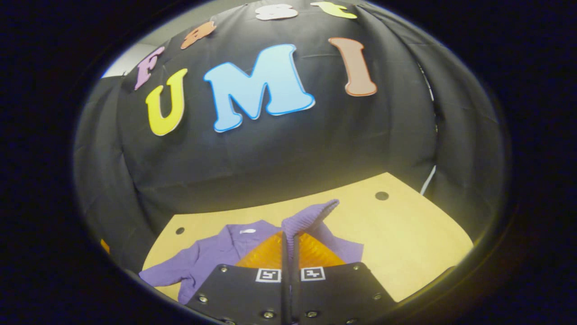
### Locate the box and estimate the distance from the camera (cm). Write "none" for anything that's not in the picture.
none

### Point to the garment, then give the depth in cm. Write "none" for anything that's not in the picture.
(211, 255), 32.1 cm

